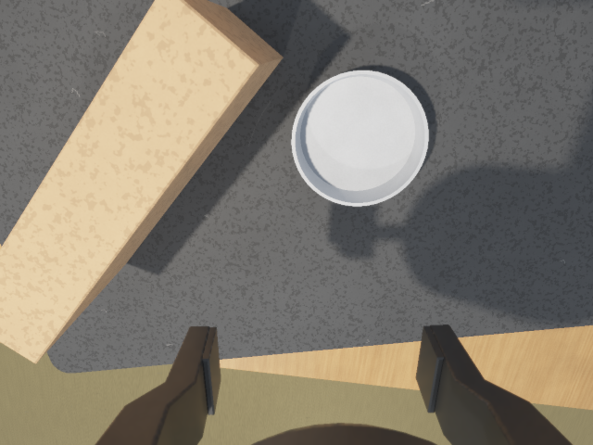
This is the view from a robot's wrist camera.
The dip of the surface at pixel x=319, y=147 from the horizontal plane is 0 degrees.
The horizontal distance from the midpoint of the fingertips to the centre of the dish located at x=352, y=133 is 5.3 cm.
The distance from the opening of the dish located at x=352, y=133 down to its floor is 1.6 cm.
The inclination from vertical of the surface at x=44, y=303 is 90 degrees.
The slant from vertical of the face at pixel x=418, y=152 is 8 degrees.
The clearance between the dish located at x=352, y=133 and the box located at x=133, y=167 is 2.2 cm.
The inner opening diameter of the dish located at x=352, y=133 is 6.7 cm.
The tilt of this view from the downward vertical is 22 degrees.
